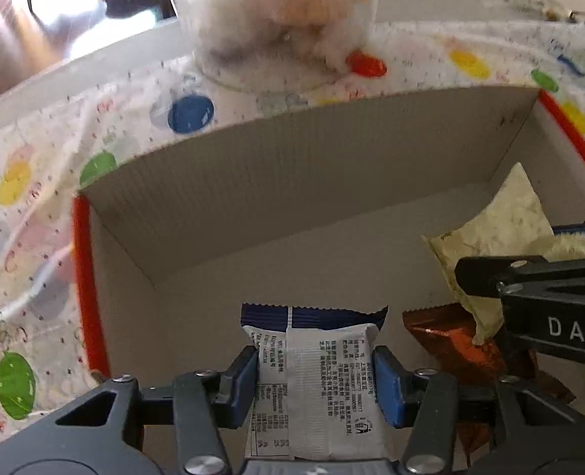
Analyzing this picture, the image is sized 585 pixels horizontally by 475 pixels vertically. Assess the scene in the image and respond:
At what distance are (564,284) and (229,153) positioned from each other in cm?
15.5

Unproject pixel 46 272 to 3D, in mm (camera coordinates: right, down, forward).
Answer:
(-199, 24, 256)

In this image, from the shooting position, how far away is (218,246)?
246 millimetres

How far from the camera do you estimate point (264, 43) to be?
32.0 centimetres

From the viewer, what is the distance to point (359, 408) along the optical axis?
13.0 cm

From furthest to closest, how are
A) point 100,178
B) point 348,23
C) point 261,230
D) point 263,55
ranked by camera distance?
point 263,55 > point 348,23 > point 261,230 > point 100,178

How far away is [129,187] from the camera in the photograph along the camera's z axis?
17.5cm

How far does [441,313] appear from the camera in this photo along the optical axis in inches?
7.94

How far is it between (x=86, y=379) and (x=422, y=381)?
225 millimetres

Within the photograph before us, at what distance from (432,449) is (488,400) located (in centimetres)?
3.5

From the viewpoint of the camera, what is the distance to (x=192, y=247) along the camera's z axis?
9.25 inches

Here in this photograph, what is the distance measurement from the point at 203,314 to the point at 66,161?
0.702ft

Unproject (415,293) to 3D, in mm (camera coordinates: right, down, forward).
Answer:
(82, 37, 242)

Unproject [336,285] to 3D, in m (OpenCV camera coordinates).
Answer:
(0.029, 0.031, 0.246)

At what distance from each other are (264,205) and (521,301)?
0.523 feet

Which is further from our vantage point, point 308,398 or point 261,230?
point 261,230

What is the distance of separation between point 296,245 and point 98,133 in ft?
0.751

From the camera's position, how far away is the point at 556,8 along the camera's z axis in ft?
1.526

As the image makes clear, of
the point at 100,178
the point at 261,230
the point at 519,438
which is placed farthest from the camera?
the point at 261,230

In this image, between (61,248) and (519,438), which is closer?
(519,438)

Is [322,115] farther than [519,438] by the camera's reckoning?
Yes

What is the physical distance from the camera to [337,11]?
27.5 centimetres

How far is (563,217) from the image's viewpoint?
204 mm
